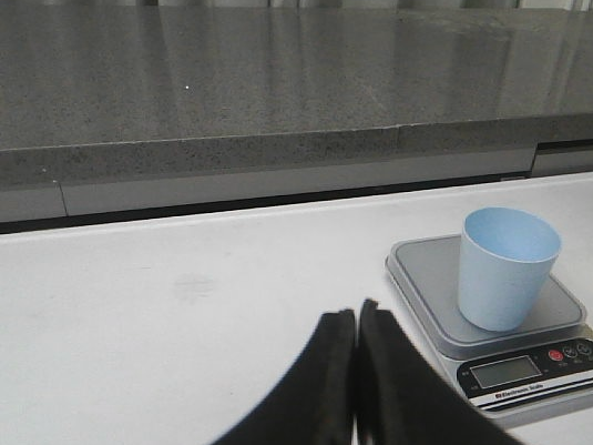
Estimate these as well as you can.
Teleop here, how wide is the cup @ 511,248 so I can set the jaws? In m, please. 0.067 meters
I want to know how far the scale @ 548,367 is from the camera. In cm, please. 44.4 centimeters
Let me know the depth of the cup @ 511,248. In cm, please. 46.5 centimeters
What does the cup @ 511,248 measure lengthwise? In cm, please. 10.1 centimeters
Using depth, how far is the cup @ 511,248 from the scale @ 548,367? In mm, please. 101 millimeters
